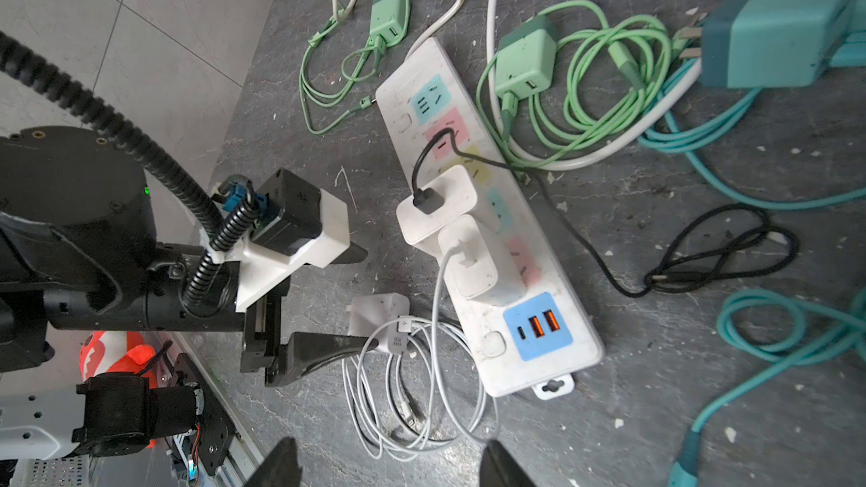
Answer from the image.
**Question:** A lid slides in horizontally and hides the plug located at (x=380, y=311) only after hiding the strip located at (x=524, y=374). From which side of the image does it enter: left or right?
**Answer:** right

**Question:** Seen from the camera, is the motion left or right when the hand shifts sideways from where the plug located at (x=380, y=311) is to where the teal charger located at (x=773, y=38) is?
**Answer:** right

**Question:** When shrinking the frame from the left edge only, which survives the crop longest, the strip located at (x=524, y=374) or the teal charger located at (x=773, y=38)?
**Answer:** the teal charger

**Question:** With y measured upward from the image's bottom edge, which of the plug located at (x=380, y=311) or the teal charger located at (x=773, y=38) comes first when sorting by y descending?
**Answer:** the teal charger

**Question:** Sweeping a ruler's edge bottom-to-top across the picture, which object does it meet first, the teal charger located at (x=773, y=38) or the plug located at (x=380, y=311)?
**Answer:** the plug

